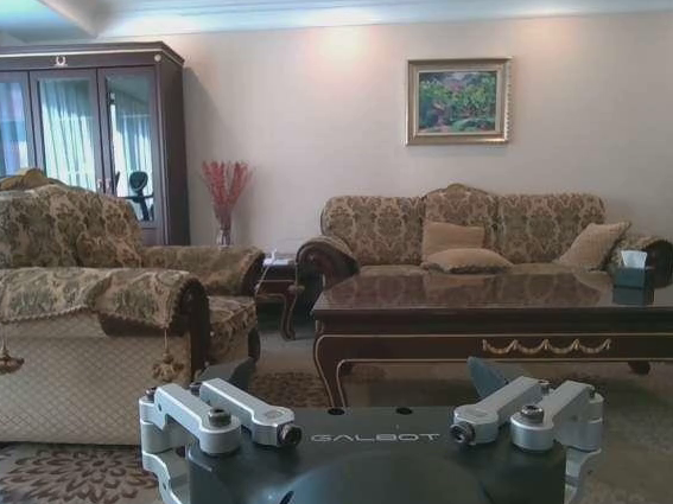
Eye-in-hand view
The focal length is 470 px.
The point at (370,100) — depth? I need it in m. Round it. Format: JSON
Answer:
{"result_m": 3.76}
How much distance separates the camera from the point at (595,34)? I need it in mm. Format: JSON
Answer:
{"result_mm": 3610}
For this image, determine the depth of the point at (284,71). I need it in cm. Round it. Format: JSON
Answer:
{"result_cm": 379}
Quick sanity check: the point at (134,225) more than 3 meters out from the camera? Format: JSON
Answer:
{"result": false}
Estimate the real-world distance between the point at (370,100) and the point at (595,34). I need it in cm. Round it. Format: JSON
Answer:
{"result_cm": 179}
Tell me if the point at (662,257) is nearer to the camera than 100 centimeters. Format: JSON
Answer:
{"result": false}
